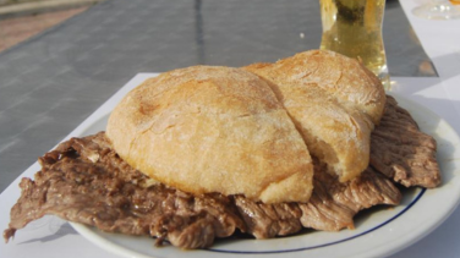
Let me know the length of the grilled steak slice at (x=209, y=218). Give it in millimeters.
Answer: Approximately 243 millimeters
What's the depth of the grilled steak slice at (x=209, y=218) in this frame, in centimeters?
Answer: Approximately 39.4 centimeters
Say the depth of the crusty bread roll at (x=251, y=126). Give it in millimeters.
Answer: Approximately 411 millimeters
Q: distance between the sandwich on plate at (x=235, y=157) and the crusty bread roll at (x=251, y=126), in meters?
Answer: Approximately 0.020 meters
